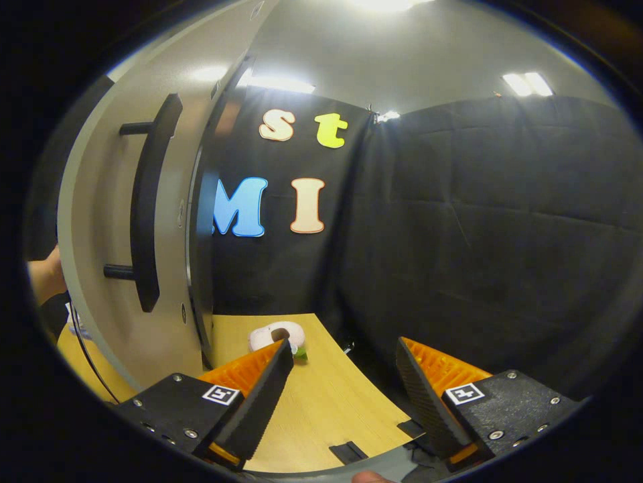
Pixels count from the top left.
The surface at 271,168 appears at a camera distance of 866 millimeters.
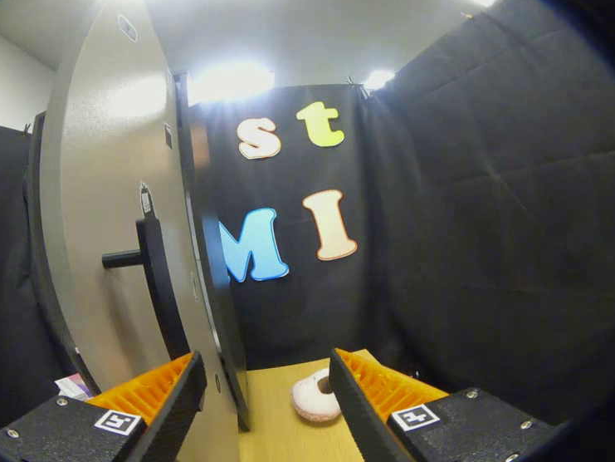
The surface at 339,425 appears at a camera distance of 445 millimeters.
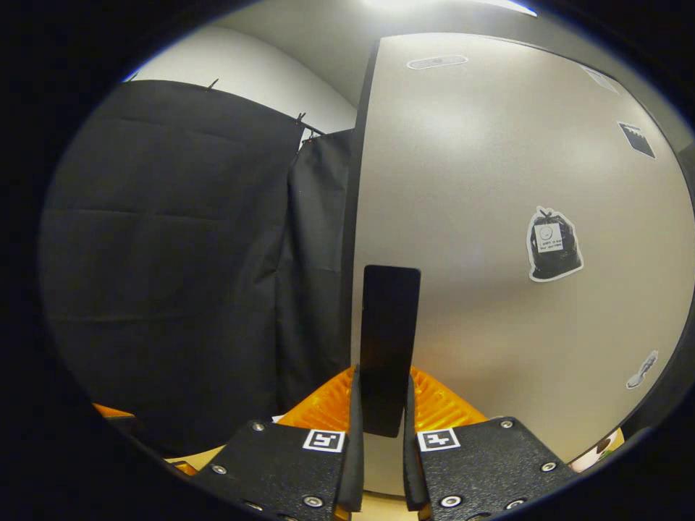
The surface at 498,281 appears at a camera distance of 121 millimeters.
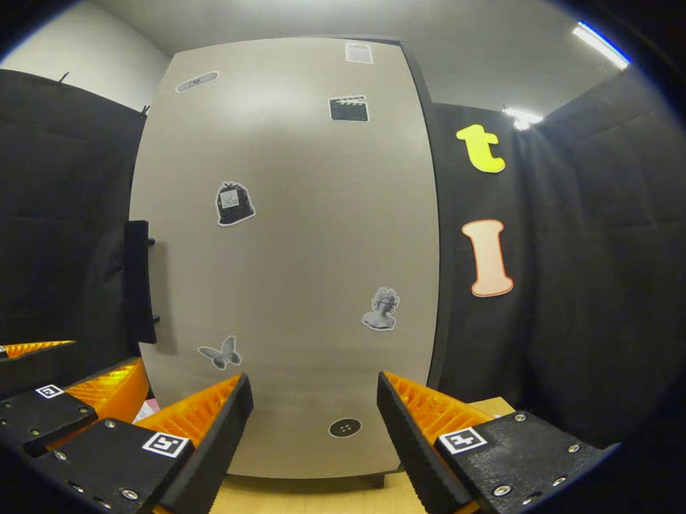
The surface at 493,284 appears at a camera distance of 677 millimeters.
